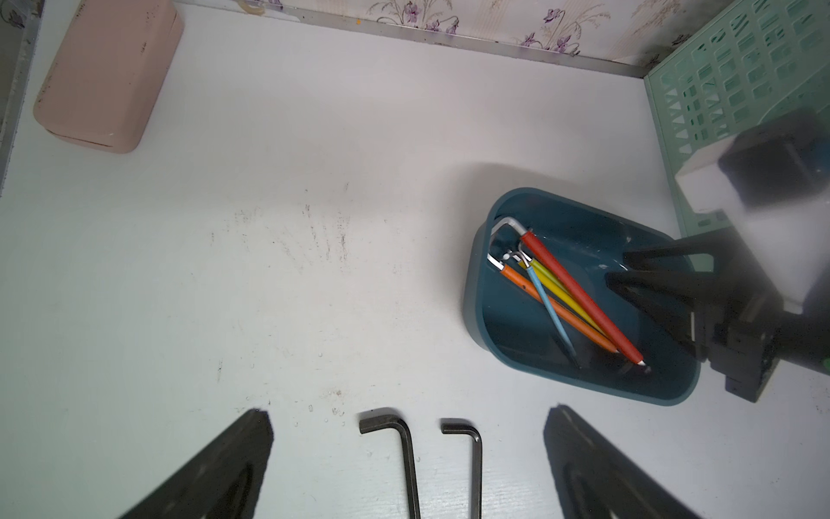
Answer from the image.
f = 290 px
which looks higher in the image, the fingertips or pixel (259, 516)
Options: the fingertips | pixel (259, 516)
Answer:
the fingertips
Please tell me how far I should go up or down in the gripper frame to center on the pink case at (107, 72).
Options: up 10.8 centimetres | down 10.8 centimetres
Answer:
up 10.8 centimetres
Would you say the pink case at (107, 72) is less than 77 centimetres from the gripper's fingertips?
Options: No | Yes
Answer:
Yes
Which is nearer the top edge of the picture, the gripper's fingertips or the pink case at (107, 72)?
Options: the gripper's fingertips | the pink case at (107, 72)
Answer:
the pink case at (107, 72)
